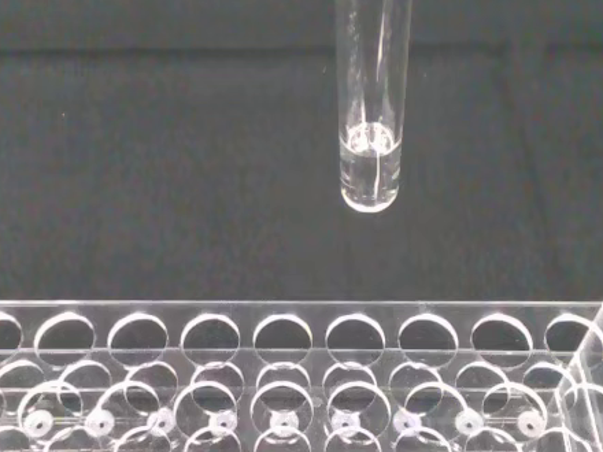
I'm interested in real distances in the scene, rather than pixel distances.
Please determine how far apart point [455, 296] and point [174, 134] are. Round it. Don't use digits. Sixteen centimetres.
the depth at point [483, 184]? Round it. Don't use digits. Forty-one centimetres.
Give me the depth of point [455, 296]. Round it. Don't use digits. Thirty-seven centimetres.
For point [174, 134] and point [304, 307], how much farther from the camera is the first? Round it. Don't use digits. Fourteen centimetres.
